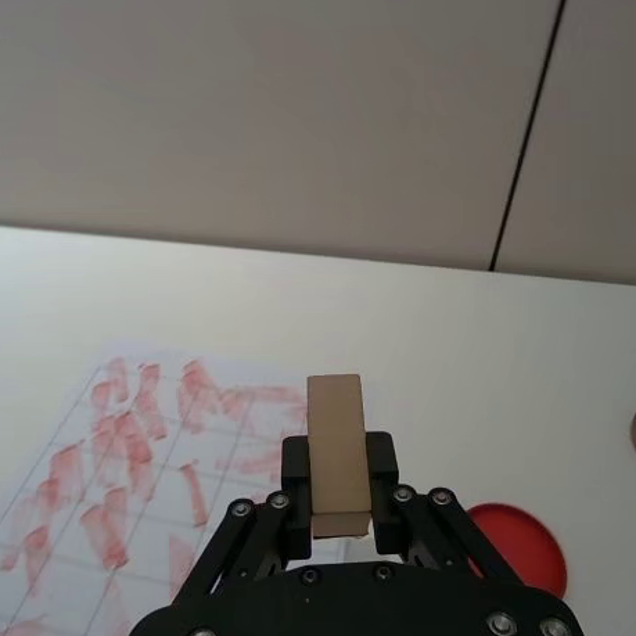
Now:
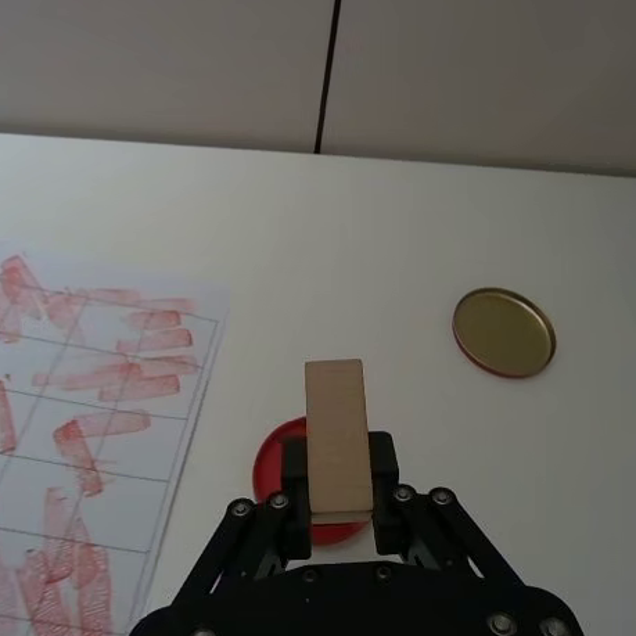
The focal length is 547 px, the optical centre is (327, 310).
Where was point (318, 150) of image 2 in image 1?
[492, 268]
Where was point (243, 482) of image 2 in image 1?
hidden
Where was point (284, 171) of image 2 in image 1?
[463, 284]
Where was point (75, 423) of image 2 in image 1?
hidden
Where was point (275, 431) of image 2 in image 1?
hidden
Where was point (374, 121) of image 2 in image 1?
[547, 245]
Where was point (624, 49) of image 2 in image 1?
out of view
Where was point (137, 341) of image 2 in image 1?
hidden
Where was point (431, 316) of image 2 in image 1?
[607, 425]
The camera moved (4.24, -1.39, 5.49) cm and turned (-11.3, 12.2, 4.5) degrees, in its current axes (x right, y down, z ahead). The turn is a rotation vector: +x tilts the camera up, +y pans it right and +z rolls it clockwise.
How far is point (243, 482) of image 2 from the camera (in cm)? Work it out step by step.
In image 1: hidden, so can't triangulate
Depth by eye ≈ 27.3 cm
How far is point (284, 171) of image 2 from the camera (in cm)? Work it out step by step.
In image 1: (463, 284)
Lens distortion: small
Corrected for the turn = (463, 284) rotated by (11.3, -12.2, -4.5) degrees = (339, 169)
Parallax in x = 339 - 284 = 55 px
Pixels from centre = 339 - 327 = 12 px
Depth = (focal length * move right - pixels from centre * move ahead) / parallax = (547 * 4.24 - 12 * 5.49) / 55 = (2319.28 - 65.88) / 55 = 2253.4 / 55 = 41.0 cm
